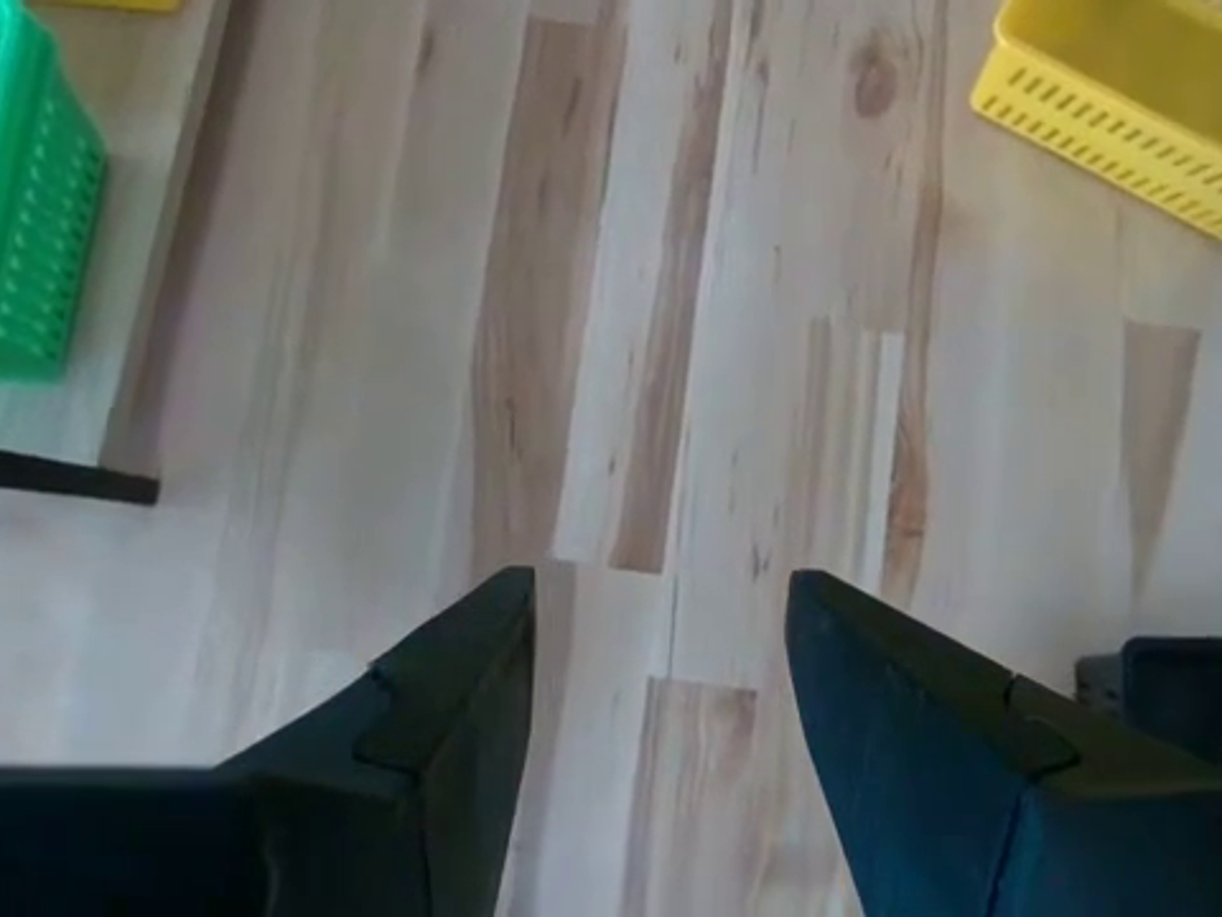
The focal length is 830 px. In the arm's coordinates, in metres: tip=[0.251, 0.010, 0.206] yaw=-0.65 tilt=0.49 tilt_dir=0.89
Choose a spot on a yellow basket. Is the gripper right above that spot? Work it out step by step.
Yellow basket: at (1136, 67)
Where the gripper would land: (621, 592)
Offset right in the image ≈ 0.227 m
Offset up in the image ≈ 0.225 m
Image right, in the arm's axes = (cos(yaw), sin(yaw)) = (cos(-0.65), sin(-0.65)) = (0.796, -0.605)
Image up, in the arm's axes = (-sin(yaw), cos(yaw)) = (0.605, 0.796)
Move = offset right · image right + offset up · image up = 0.227 · (0.796, -0.605) + 0.225 · (0.605, 0.796) = (0.317, 0.042) m
Goal = tip + move = (0.251, 0.010) + (0.317, 0.042) = (0.568, 0.052) m
Distance to move = √(0.317² + 0.042²) = 0.320 m
Lined up (within 0.02 m)? 0.320 ≥ 0.02, so no
